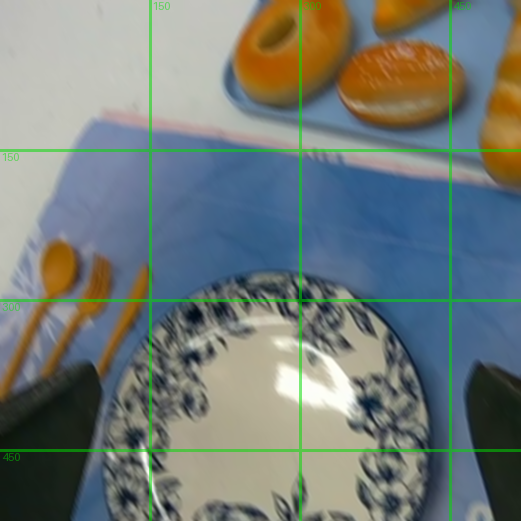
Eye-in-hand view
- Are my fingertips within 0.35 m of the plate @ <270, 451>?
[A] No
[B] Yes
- B
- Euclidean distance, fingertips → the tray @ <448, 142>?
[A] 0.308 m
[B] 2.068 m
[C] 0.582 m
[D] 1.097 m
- A
